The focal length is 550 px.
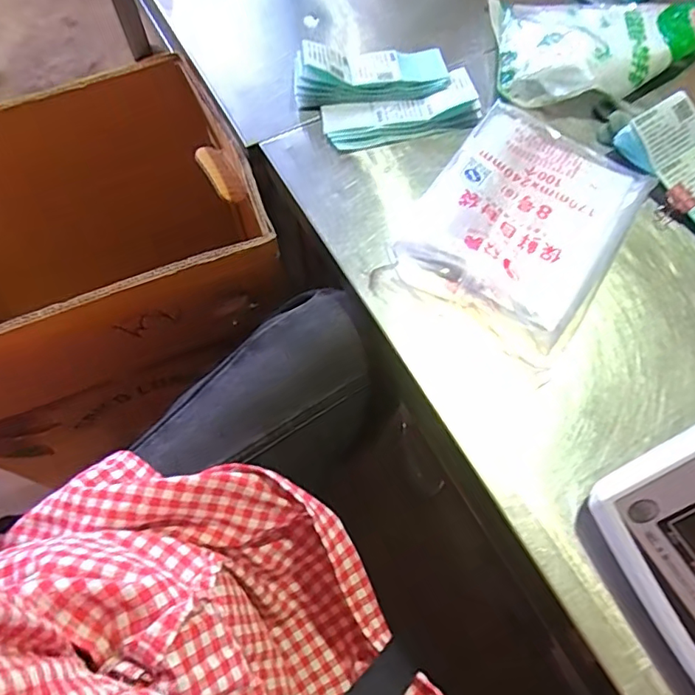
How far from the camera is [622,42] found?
576 millimetres

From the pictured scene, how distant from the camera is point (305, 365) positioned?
1.540 ft

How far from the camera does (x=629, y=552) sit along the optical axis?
0.364m

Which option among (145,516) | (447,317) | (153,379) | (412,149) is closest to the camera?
(145,516)

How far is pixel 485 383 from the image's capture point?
48.0cm

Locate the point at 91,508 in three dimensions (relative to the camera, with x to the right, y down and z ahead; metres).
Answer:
(-0.190, 0.119, 0.409)

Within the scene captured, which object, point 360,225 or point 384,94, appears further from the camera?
point 384,94

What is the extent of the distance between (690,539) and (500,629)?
0.578 m

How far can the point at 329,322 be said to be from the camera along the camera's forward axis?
0.490 metres

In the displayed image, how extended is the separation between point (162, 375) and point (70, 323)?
0.172 meters

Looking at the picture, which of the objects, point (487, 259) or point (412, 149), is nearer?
point (487, 259)

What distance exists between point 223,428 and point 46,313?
0.655 ft

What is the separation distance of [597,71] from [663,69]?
7.1 cm

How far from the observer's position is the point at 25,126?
634 mm

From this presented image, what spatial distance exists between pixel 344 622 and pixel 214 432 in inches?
8.10

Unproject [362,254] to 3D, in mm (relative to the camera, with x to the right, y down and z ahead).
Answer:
(14, -83, 496)

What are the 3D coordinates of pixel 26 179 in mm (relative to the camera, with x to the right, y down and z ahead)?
(-411, -215, 709)

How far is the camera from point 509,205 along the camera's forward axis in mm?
484

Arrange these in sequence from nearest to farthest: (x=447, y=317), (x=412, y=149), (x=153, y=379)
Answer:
(x=447, y=317)
(x=412, y=149)
(x=153, y=379)

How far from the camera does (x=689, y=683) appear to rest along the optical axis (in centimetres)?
35.7

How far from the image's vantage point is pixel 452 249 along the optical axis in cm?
46.1

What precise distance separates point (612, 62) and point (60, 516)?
0.656 meters
